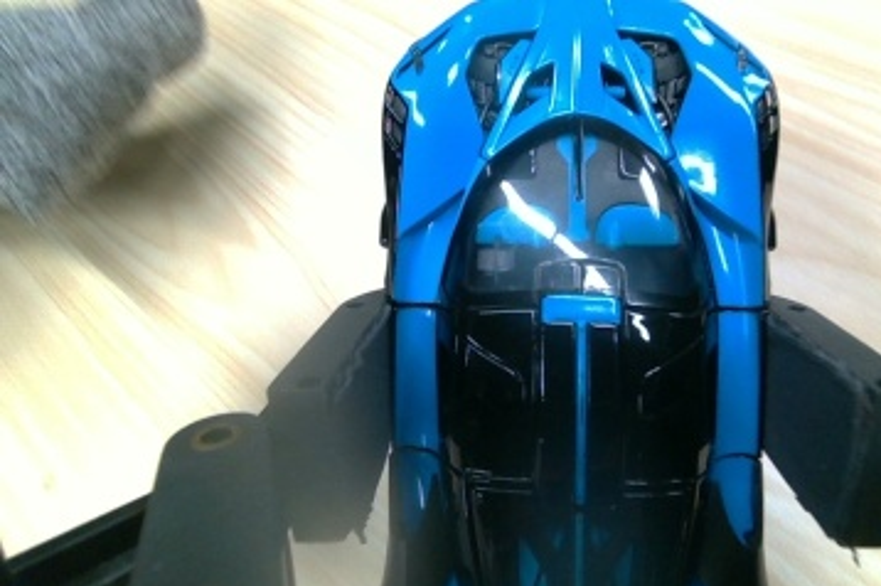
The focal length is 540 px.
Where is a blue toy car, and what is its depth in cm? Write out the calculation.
Position in the image: (582, 112)
Opposite edges: (390, 295), (766, 295)
Span in pixels = 766 - 390 = 376 px
Physical span ≈ 5.7 cm
Distance from the camera = focal length · physical span / span in pixels = 540 · 5.7 / 376 = 8.2 cm
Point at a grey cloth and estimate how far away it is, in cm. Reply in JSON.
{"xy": [89, 55], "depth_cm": 17.5}
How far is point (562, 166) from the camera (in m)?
0.081
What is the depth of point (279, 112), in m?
0.231
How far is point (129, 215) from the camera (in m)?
0.227
